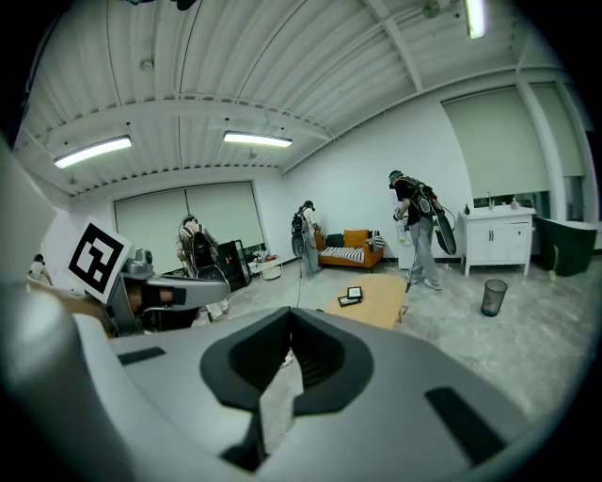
Prompt: In terms of depth, which comes first from the camera: the table seen at (381, 299) or point (274, 296)?
Response: the table seen at (381, 299)

Prompt: Find the depth of point (221, 184). Answer in centimeters.
Response: 326 cm

Prompt: How far off is point (257, 284) from whoever took this picture (centimeters)?
Response: 297 cm

